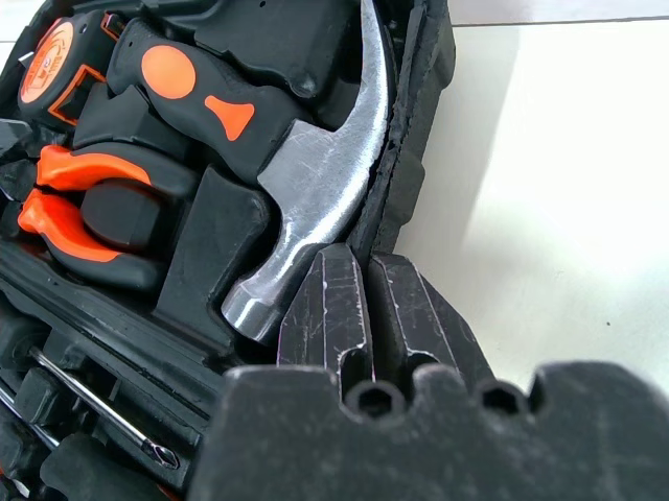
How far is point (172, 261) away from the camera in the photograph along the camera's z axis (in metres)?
0.137

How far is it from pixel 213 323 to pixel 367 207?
0.059m

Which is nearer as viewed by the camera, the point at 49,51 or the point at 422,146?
the point at 422,146

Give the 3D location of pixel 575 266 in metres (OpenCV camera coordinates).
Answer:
(0.064, 0.005, 0.108)

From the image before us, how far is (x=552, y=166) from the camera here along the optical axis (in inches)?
4.57

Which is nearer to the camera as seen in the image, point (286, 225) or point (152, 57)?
point (286, 225)

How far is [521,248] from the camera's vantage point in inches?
4.50

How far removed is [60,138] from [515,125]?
0.212 m

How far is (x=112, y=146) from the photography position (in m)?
0.165

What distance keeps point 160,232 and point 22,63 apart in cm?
15.4

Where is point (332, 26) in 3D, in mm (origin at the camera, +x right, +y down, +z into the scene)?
(1, -72, 133)

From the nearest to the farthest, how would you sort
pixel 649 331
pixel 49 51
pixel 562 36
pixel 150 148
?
1. pixel 649 331
2. pixel 562 36
3. pixel 150 148
4. pixel 49 51

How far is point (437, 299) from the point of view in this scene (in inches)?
3.00

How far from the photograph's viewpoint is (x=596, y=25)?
0.398 ft

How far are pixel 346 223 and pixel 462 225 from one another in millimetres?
37

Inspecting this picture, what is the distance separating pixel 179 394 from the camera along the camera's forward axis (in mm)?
116

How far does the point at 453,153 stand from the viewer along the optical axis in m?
0.129

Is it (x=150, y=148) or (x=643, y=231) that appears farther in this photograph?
(x=150, y=148)

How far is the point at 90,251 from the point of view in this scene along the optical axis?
0.154 m

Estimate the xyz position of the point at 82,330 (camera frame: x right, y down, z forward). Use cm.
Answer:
(-9.4, 3.1, 15.3)

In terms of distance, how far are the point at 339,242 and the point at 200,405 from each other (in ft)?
0.185

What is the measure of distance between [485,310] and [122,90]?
0.172 meters

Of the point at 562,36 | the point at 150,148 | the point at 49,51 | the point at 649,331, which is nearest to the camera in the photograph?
the point at 649,331
